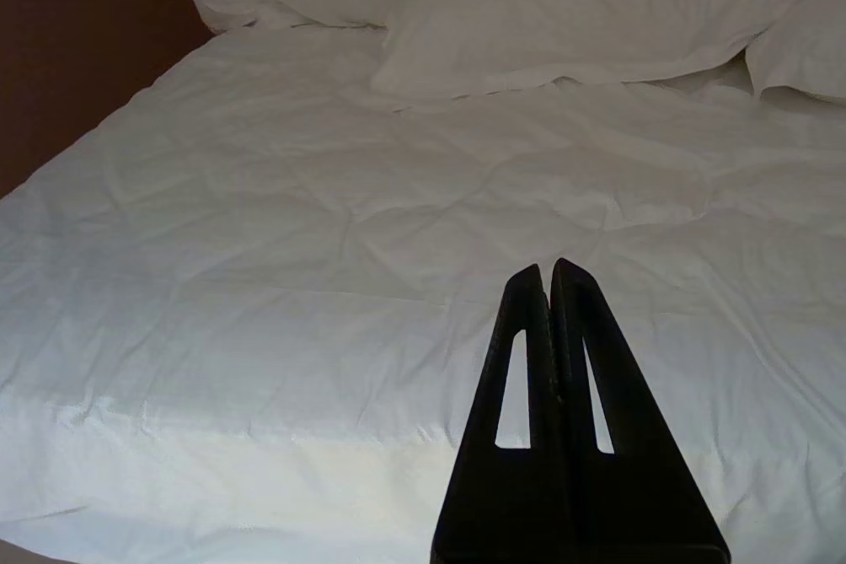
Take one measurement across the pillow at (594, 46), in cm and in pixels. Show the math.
True size ≈ 59.2 cm
Edges: (386, 46), (745, 46)
Size in the image = 745 - 386 = 359 px
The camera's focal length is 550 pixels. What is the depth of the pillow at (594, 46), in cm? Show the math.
Depth = focal length · true size / size in the image = 550 · 59.2 / 359 = 90.7 cm
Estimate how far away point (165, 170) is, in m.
0.761
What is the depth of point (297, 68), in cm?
100.5
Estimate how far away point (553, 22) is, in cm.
89.2
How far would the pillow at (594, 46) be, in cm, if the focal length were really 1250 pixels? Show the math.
Depth = focal length · true size / size in the image = 1250 · 59.2 / 359 = 206.1 cm
